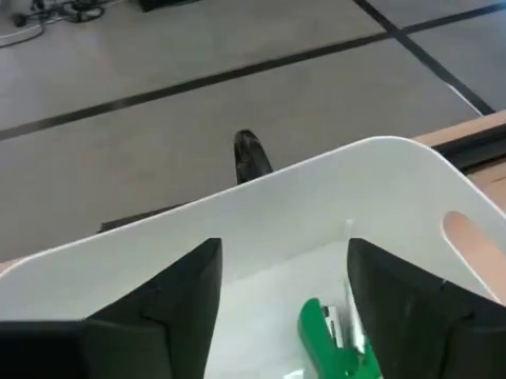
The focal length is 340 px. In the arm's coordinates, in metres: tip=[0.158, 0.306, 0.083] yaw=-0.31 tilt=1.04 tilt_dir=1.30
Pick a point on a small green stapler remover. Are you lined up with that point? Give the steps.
Small green stapler remover: pixel (332, 337)
Where the gripper would land if lowered straight down: (287, 335)
Gap right in the picture ~ 0.022 m
Gap up in the picture ~ -0.006 m
Picture right, in the arm's axes = (cos(yaw), sin(yaw)) = (cos(-0.31), sin(-0.31)) = (0.952, -0.305)
Picture up, in the arm's axes = (-sin(yaw), cos(yaw)) = (0.305, 0.952)
Move = gap right * picture right + gap up * picture up = 0.022 * (0.952, -0.305) + (-0.006) * (0.305, 0.952) = (0.019, -0.012) m
Target = tip + move = (0.158, 0.306) + (0.019, -0.012) = (0.177, 0.294) m
Distance to move = sqrt(0.019**2 + (-0.012)**2) = 0.022 m
Lined up (within 0.02 m)? 0.022 >= 0.02, so no
